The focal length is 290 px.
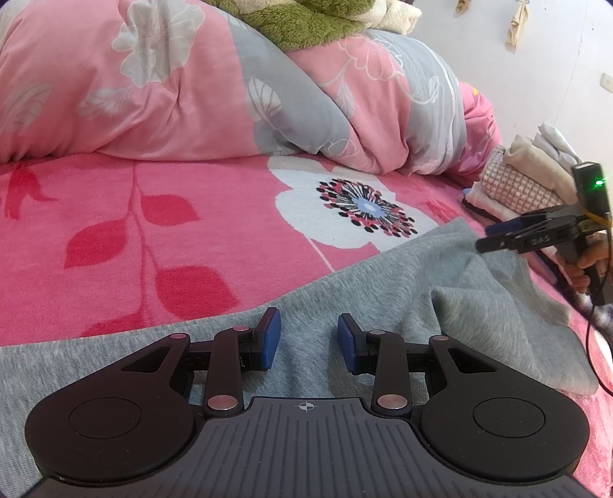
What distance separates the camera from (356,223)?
29.6 centimetres

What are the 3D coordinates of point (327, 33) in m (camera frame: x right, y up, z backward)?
(0.024, 0.259, -0.267)

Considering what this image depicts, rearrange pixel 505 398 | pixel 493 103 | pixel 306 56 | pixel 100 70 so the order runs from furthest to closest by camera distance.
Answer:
pixel 493 103
pixel 306 56
pixel 100 70
pixel 505 398

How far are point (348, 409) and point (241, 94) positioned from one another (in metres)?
0.286

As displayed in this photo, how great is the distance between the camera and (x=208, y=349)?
9.3 centimetres

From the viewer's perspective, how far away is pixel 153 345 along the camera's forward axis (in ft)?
0.280

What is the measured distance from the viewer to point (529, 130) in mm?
1032

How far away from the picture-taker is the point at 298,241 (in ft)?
0.784

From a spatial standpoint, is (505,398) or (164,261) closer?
(505,398)

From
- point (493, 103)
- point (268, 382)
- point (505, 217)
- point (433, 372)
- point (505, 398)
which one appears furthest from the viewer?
point (493, 103)

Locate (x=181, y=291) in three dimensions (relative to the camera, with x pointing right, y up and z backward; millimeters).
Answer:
(-74, -23, -158)

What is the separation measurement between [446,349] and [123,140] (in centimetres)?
29.5

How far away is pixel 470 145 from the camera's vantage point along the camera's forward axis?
605 millimetres

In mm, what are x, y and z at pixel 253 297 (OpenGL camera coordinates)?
(-34, -28, -176)

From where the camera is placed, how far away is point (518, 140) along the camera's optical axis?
0.409 metres

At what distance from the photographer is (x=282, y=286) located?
19.2 cm

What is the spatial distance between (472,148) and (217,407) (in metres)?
0.768

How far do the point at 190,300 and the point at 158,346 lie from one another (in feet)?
0.240

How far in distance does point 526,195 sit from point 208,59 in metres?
0.539

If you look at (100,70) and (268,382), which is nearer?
(268,382)

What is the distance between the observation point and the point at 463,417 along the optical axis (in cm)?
5.1

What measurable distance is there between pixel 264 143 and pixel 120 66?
188 mm

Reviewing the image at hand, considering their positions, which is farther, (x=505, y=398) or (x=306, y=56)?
(x=306, y=56)
